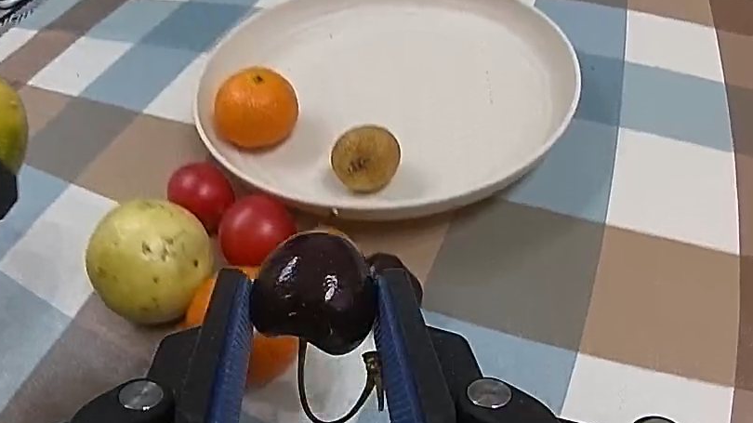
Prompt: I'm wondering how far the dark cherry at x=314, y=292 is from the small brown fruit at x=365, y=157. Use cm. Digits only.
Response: 14.6

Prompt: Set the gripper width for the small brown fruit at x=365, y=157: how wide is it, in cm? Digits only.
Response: 3.2

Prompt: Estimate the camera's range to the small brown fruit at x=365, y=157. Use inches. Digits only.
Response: 10.3

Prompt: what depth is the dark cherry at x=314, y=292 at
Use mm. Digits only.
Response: 119

